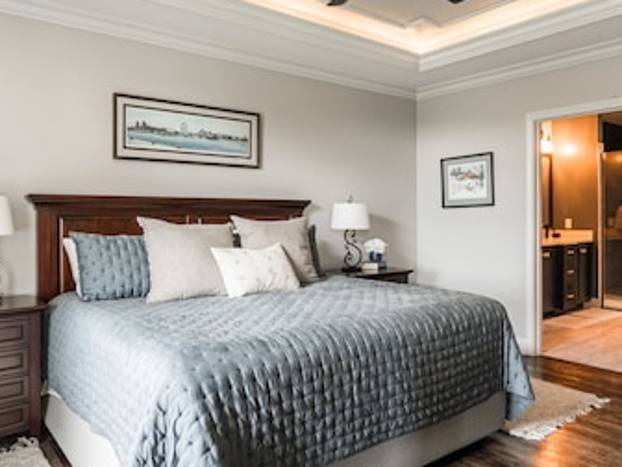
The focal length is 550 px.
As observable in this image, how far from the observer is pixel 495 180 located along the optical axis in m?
4.83

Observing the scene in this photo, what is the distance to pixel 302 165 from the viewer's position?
190 inches

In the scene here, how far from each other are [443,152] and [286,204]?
179cm

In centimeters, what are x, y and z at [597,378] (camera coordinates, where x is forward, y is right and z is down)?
(383, 213, 108)

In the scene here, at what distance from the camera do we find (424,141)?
18.2 feet

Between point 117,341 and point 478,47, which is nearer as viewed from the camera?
point 117,341

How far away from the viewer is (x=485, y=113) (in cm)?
492

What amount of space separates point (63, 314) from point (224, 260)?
89cm

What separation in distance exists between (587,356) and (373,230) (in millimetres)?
2239

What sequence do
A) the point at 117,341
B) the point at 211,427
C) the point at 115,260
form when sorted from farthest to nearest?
1. the point at 115,260
2. the point at 117,341
3. the point at 211,427

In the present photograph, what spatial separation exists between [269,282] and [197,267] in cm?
43

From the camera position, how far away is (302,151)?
15.8ft

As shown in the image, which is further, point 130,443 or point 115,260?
point 115,260

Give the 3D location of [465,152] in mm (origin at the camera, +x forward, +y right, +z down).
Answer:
(5107, 1495, -772)

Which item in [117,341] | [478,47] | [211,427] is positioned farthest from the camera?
[478,47]

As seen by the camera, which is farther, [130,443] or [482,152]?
[482,152]

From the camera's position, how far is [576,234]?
22.4 ft

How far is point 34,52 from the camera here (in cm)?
362

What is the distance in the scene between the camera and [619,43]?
3.86 m

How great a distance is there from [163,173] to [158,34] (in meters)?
0.97

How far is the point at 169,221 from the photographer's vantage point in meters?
3.99

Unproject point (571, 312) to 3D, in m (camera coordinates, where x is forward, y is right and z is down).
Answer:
(6.43, 3.23, 0.97)

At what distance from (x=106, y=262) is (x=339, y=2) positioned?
2.00 meters
